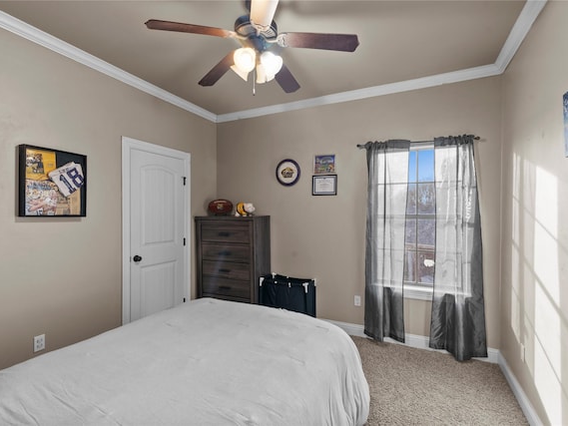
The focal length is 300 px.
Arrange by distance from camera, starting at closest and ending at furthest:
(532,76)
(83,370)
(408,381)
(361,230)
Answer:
(83,370), (532,76), (408,381), (361,230)

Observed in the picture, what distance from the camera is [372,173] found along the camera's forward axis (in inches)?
121

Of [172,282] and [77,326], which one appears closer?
[77,326]

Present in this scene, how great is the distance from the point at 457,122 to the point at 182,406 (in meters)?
3.07

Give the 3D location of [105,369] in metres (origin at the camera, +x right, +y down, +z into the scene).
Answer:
(-0.79, 0.69, 1.33)

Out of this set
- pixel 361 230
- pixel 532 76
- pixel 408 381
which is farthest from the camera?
pixel 361 230

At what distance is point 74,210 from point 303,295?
224 centimetres

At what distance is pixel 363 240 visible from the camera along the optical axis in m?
3.22

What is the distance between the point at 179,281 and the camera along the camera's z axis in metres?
3.51

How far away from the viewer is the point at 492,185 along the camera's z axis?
8.85ft

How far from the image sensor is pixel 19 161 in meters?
2.08

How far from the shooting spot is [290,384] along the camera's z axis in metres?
1.26

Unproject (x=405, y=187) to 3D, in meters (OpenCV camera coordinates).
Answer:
(1.20, -0.26, 2.99)

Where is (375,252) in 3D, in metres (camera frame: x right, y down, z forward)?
(0.93, 0.40, 3.06)

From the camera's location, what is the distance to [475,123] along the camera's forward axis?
2770 mm

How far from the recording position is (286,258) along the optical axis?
3610mm

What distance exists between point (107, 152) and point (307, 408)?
102 inches

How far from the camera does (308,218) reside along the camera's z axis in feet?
11.5

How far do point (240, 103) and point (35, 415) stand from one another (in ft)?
10.6

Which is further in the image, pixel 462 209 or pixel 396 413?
pixel 462 209

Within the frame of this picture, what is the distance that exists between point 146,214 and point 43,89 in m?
1.32

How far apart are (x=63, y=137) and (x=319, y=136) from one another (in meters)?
2.41

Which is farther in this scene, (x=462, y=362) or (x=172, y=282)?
(x=172, y=282)
